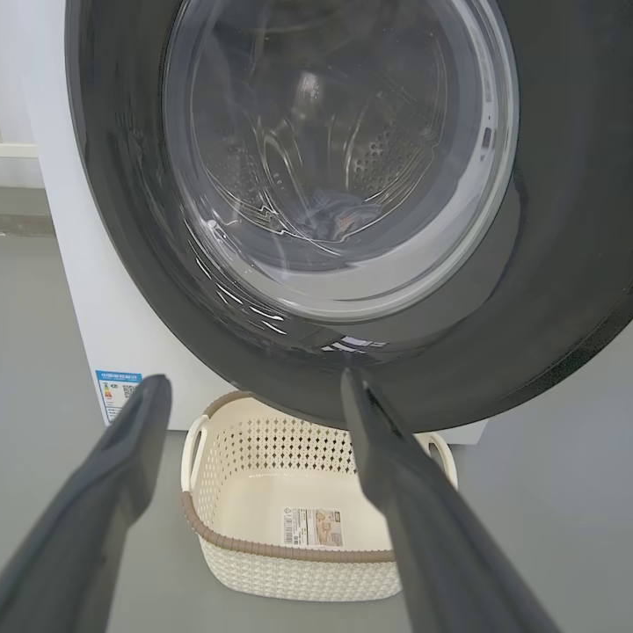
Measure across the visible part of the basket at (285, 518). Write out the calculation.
True span ~ 24.2 cm
Opposite edges: (231, 394), (321, 600)
Span in the image = sqrt((321 - 231)**2 + (600 - 394)**2) = 225 px
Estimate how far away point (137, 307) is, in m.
0.52
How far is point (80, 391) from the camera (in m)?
0.70
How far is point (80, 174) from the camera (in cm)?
43.3
